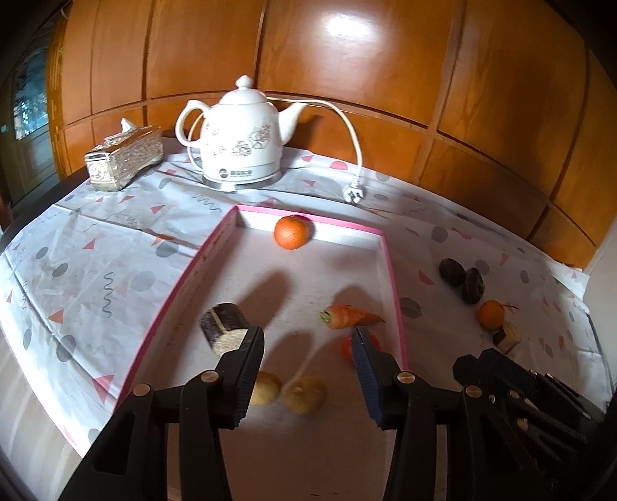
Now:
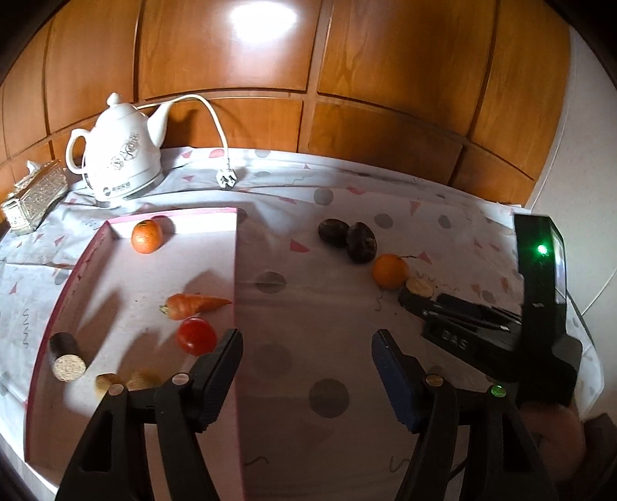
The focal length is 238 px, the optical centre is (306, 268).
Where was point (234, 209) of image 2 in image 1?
[380, 231]
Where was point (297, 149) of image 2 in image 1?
[410, 180]
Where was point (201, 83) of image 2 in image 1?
[330, 92]
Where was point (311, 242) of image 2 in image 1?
[434, 276]
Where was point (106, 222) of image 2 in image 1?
[235, 206]
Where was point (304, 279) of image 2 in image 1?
[433, 310]
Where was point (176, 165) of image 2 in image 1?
[293, 165]
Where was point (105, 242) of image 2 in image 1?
[230, 227]
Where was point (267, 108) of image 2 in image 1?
[390, 134]
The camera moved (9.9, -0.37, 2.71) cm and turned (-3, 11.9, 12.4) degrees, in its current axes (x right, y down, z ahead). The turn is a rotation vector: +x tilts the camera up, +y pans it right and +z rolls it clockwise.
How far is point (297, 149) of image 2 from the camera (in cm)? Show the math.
Match in image 1: (410, 180)
Lens distortion: too large to triangulate
Depth by eye: about 45.4 cm
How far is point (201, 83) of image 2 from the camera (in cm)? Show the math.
Match in image 1: (330, 92)
Lens distortion: too large to triangulate
Depth by eye: about 32.4 cm
